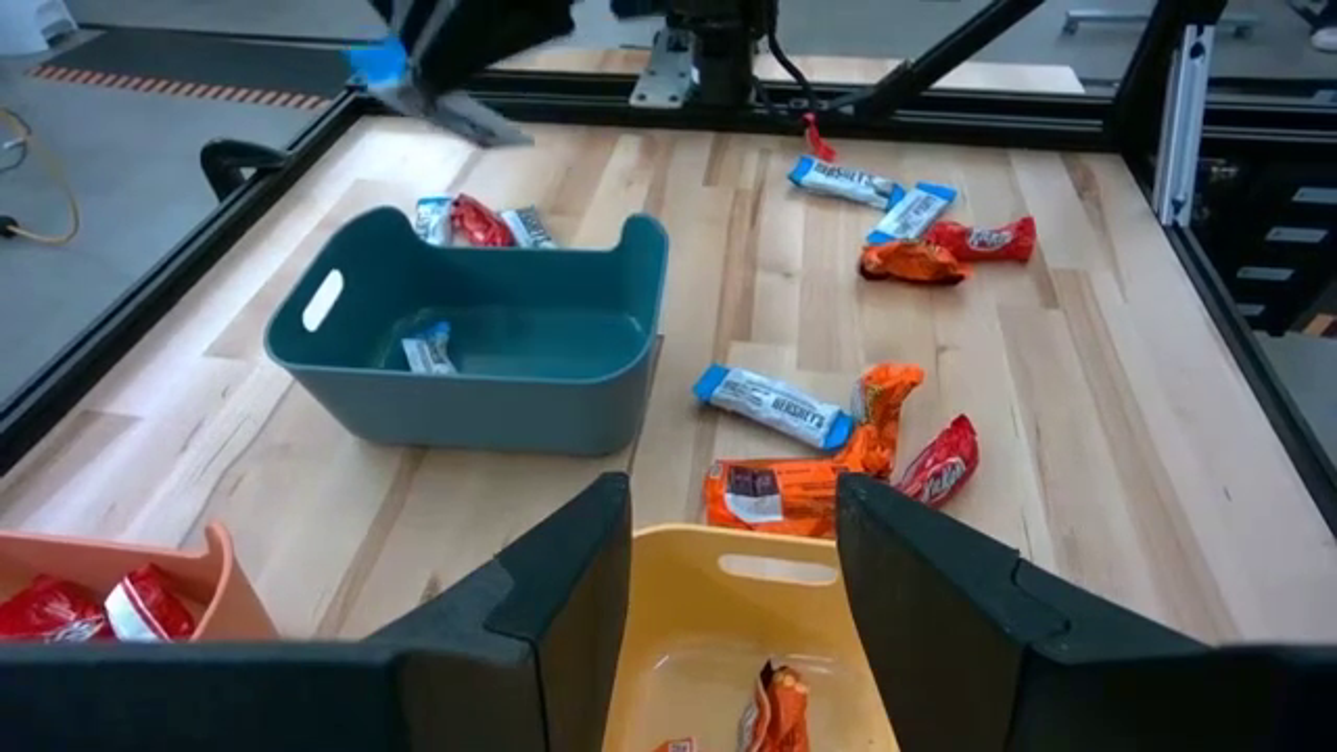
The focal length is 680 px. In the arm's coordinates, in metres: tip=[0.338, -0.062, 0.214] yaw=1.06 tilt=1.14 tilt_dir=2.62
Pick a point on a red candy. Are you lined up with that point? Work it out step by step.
Red candy: pixel (941, 471)
Where the gripper would land if it went straight down: below the image
Gap right in the image ≈ 0.128 m
Gap up in the image ≈ 0.150 m
Image right, in the arm's axes = (cos(yaw), sin(yaw)) = (cos(1.06), sin(1.06)) = (0.489, 0.872)
Image up, in the arm's axes = (-sin(yaw), cos(yaw)) = (-0.872, 0.489)
Move = gap right × image right + gap up × image up = 0.128 × (0.489, 0.872) + 0.150 × (-0.872, 0.489) = (-0.068, 0.185) m
New position = tip + move = (0.338, -0.062) + (-0.068, 0.185) = (0.270, 0.123) m
Length of the move = √((-0.068)² + 0.185²) = 0.197 m
Lined up (within 0.02 m)? 0.197 ≥ 0.02, so no
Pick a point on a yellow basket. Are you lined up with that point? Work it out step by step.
Yellow basket: pixel (736, 604)
Where the gripper would land if it went straight down: below the image
Gap right in the image ≈ 0.017 m
Gap up in the image ≈ 0.074 m
Image right, in the arm's axes = (cos(yaw), sin(yaw)) = (cos(1.06), sin(1.06)) = (0.489, 0.872)
Image up, in the arm's axes = (-sin(yaw), cos(yaw)) = (-0.872, 0.489)
Move = gap right × image right + gap up × image up = 0.017 × (0.489, 0.872) + 0.074 × (-0.872, 0.489) = (-0.056, 0.051) m
New position = tip + move = (0.338, -0.062) + (-0.056, 0.051) = (0.282, -0.011) m
Length of the move = √((-0.056)² + 0.051²) = 0.076 m
Lined up (within 0.02 m)? 0.076 ≥ 0.02, so no
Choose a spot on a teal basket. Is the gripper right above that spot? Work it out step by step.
Teal basket: pixel (550, 312)
Where the gripper would land if it went straight down: below the image
Gap right in the image ≈ -0.092 m
Gap up in the image ≈ 0.293 m
Image right, in the arm's axes = (cos(yaw), sin(yaw)) = (cos(1.06), sin(1.06)) = (0.489, 0.872)
Image up, in the arm's axes = (-sin(yaw), cos(yaw)) = (-0.872, 0.489)
Move = gap right × image right + gap up × image up = -0.092 × (0.489, 0.872) + 0.293 × (-0.872, 0.489) = (-0.300, 0.063) m
New position = tip + move = (0.338, -0.062) + (-0.300, 0.063) = (0.038, 0.001) m
Length of the move = √((-0.300)² + 0.063²) = 0.307 m
Lined up (within 0.02 m)? 0.307 ≥ 0.02, so no
